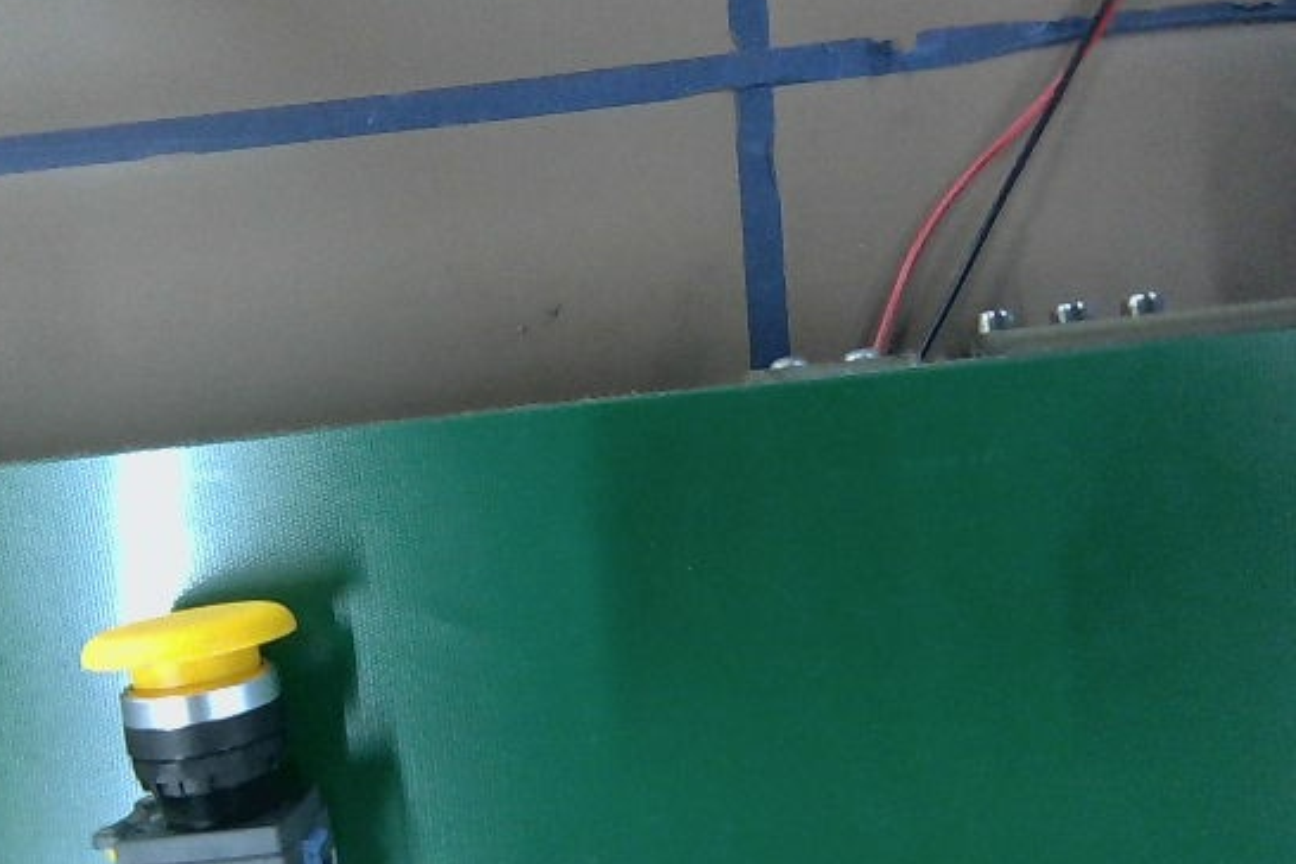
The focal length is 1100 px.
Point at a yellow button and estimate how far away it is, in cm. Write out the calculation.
Pixel: (200, 649)
Endpoints: (93, 670), (293, 630)
Size in pixels = √((293 - 93)² + (670 - 630)²) = 204 px
Real size ≈ 3.9 cm
Distance = focal length · real size / size in pixels = 1100 · 3.9 / 204 = 21.0 cm
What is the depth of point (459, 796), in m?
0.226
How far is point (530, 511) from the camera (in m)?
0.222
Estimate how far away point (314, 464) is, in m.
0.226
